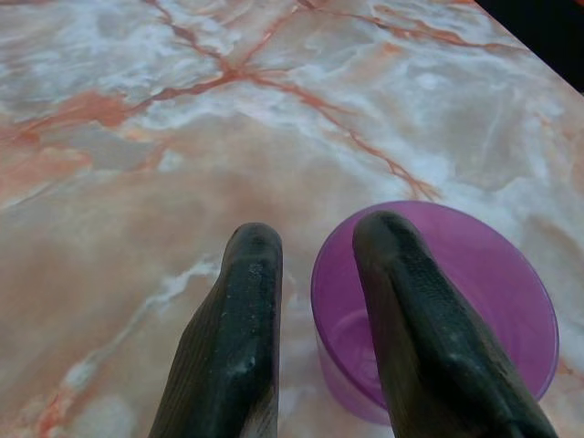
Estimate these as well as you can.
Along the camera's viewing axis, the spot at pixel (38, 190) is 0.25 m out.
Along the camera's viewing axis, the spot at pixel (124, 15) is 0.39 m out.
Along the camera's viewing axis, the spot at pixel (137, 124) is 0.29 m out.
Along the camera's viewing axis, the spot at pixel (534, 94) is 0.32 m out.
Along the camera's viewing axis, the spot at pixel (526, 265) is 0.12 m out.
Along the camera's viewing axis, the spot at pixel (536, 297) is 0.12 m out.
